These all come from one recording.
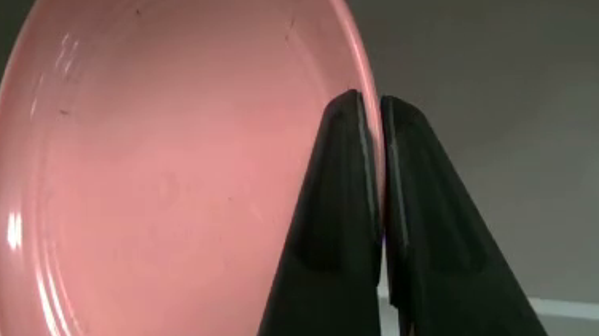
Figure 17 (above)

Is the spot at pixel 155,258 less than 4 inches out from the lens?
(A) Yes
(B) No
B
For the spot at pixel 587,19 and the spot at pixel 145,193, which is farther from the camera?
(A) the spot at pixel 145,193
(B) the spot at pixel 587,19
B
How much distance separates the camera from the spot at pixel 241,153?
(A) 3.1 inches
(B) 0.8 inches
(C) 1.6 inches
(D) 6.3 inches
D
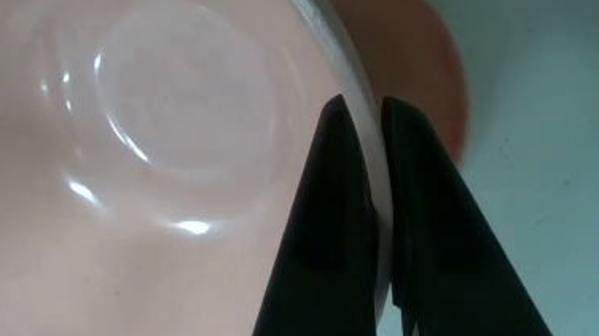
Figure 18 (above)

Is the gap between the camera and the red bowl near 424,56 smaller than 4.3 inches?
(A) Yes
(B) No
B
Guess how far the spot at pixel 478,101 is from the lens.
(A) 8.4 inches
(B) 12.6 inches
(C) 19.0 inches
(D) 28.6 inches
A
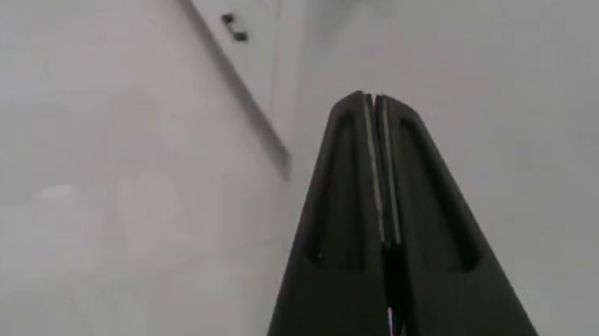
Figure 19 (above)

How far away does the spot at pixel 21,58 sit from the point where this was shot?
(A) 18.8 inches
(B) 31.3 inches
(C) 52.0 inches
C
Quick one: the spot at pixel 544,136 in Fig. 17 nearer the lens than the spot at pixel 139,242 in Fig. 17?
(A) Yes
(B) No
B
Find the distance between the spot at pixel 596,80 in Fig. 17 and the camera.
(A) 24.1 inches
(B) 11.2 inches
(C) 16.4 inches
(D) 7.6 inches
B
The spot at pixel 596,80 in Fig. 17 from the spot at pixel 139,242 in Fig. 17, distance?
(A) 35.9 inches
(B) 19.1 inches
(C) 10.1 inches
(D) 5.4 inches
C
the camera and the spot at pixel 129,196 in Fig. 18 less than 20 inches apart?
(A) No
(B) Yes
B
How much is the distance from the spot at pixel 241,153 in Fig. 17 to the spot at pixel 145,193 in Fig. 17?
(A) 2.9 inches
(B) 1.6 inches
B
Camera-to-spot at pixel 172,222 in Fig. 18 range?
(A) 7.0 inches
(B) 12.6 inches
A
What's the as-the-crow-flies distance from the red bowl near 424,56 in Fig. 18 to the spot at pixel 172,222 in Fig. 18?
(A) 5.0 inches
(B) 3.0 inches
A
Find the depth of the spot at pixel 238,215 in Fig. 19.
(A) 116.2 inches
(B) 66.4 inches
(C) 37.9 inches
C
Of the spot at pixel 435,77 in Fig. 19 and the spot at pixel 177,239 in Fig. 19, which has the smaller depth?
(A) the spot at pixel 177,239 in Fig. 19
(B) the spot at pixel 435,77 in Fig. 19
B
